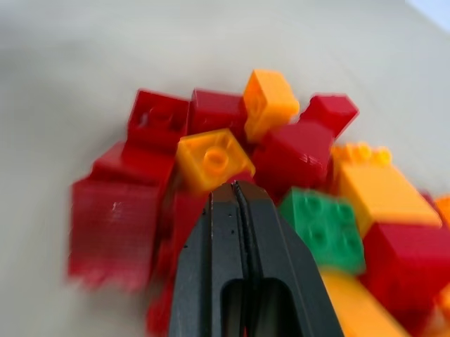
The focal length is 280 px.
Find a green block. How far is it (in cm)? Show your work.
Location: (322, 219)
Edges: (300, 189), (361, 272)
Size in the image = √((361 − 300)² + (272 − 189)²) = 103 px
Real size ≈ 4.2 cm
Distance = focal length × real size / size in the image = 280 × 4.2 / 103 = 11.4 cm
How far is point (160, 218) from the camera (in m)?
0.111
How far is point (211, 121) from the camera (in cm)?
15.8
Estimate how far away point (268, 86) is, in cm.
15.9
